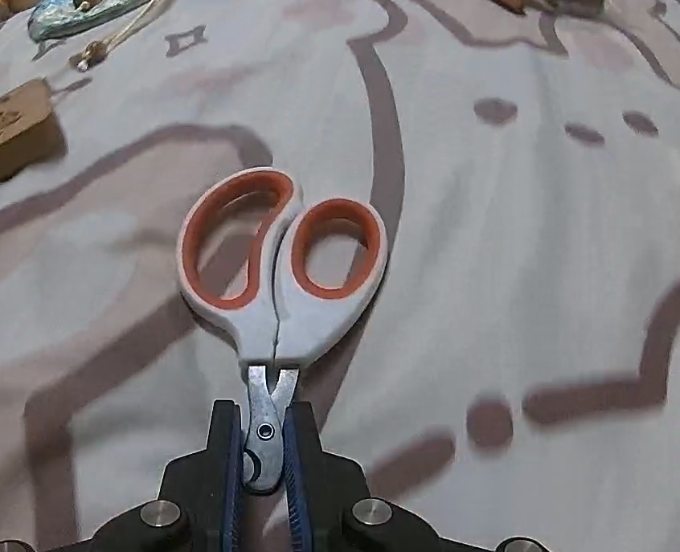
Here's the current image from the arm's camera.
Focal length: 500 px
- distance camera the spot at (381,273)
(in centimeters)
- Estimated at 14.0 cm.
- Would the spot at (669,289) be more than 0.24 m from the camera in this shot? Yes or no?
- no
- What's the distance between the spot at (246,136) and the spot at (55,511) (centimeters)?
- ~14.4 cm
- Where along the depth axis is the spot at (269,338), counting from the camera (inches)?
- Close to 4.9 in.
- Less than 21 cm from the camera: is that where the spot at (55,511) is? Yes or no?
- yes
